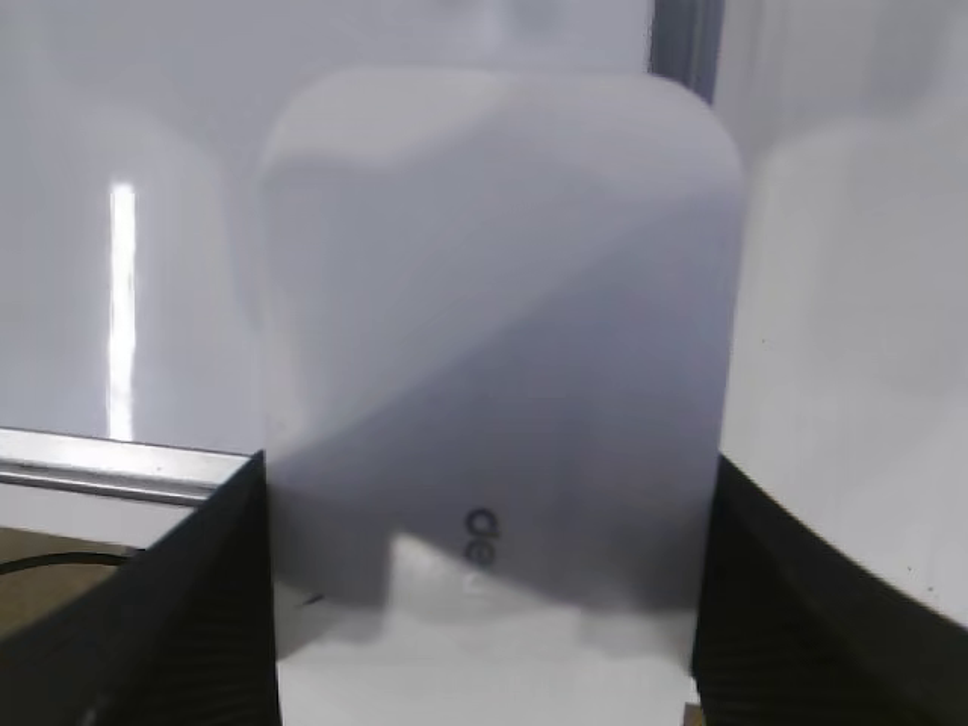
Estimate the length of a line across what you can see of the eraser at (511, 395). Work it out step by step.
Real size: about 5.9 cm
Opposite edges: (269, 395), (723, 395)
Size in pixels = 723 - 269 = 454 px
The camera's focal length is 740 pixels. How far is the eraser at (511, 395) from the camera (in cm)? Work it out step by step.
Distance = focal length * real size / size in pixels = 740 * 5.9 / 454 = 9.6 cm
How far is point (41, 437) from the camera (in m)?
0.245
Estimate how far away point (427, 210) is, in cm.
9.1
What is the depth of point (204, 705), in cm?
8.1
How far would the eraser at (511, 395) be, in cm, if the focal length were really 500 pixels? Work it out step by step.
Distance = focal length * real size / size in pixels = 500 * 5.9 / 454 = 6.5 cm
